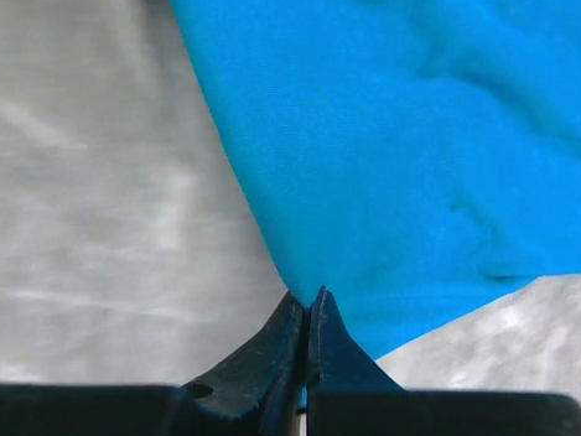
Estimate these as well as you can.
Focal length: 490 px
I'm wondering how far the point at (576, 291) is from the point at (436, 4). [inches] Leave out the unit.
6.0
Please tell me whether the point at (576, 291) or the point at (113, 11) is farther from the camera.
point at (576, 291)
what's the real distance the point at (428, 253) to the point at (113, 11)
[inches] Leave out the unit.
5.7
